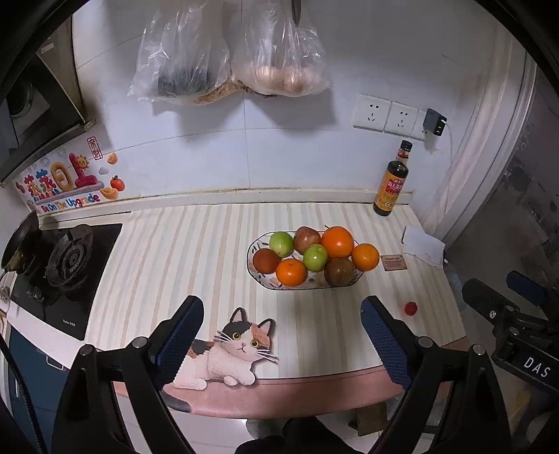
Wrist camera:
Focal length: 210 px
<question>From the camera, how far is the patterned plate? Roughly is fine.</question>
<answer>46 centimeters</answer>
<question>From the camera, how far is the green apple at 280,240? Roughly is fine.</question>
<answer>47 centimeters</answer>
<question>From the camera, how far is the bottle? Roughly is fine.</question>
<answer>49 centimeters</answer>
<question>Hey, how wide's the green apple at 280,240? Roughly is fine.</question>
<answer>6 centimeters</answer>
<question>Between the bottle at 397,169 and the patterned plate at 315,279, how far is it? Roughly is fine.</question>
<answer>36 centimeters</answer>
